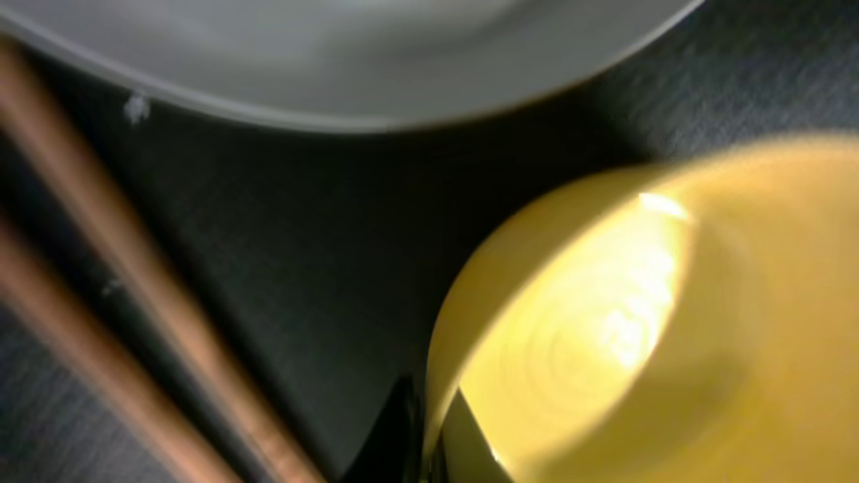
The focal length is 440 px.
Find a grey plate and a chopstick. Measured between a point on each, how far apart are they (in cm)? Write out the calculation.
Grey plate: pixel (212, 54), depth ≈ 8.2 cm
Chopstick: pixel (63, 161), depth ≈ 8.5 cm
Offset across the image ≈ 3.7 cm
Depth offset = 8.5 - 8.2 = 0.3 cm
Straight-line distance = √(offset across the image² + depth offset²) = √(3.7² + 0.3²) = 3.7 cm
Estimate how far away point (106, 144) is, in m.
0.09
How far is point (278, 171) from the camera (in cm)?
9.7
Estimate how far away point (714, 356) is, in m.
0.12
